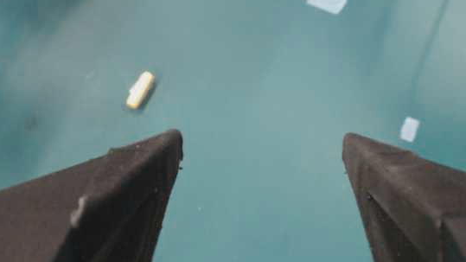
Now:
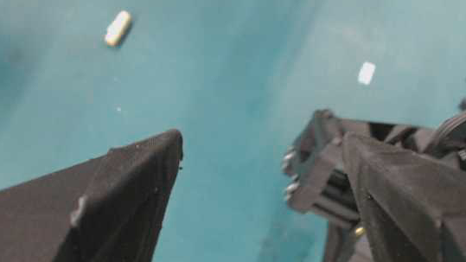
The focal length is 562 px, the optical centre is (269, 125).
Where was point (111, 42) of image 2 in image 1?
[133, 105]
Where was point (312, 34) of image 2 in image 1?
[349, 88]
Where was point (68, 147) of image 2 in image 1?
hidden
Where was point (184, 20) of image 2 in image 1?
[211, 78]
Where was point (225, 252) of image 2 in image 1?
out of view
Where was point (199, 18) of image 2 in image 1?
[227, 75]
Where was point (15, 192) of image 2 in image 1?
on the gripper
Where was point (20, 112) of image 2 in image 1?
hidden
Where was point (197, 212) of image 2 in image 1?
out of view
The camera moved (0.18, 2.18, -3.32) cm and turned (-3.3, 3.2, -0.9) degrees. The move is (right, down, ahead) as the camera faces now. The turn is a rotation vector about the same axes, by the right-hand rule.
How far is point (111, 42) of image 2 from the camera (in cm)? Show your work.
Match in image 1: (133, 105)
Lens distortion: small
Without the rotation = (133, 105) rotated by (3.3, -3.2, 0.9) degrees = (99, 69)
Shift in y = 69 - 42 = 27 px
Pixels from centre = 69 - 125 = -56 px
Depth = (focal length * move down - pixels from centre * move ahead) / shift = (562 * 2.18 - (-56) * (-3.32)) / 27 = (1225.16 - 185.92) / 27 = 1039.24 / 27 = 38.5 cm
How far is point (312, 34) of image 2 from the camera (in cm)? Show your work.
Match in image 1: (349, 88)
Lens distortion: small
Without the rotation = (349, 88) rotated by (3.3, -3.2, 0.9) degrees = (318, 57)
Shift in y = 57 - 34 = 23 px
Pixels from centre = 57 - 125 = -68 px
Depth = (focal length * move down - pixels from centre * move ahead) / shift = (562 * 2.18 - (-68) * (-3.32)) / 23 = (1225.16 - 225.76) / 23 = 999.4 / 23 = 43.5 cm
